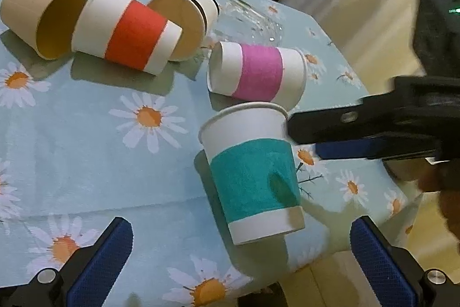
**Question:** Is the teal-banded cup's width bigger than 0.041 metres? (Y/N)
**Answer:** Y

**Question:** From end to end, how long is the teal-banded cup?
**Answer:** about 0.091 metres

